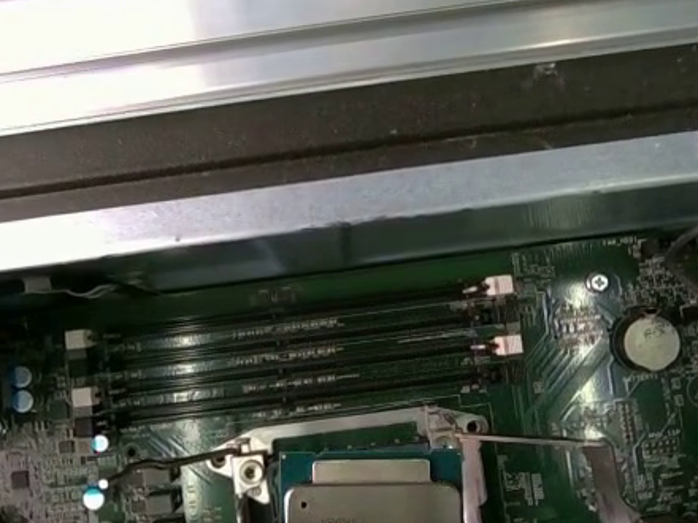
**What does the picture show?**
It shows a green computer motherboard with a processor in its socket, memory slots and a round silver battery, below long metal and dark bars.

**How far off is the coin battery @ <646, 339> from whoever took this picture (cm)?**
roughly 22.6 centimeters

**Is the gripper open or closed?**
I can't tell, because no gripper is clearly visible in the photo.

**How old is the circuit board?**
Can't tell from the photo.

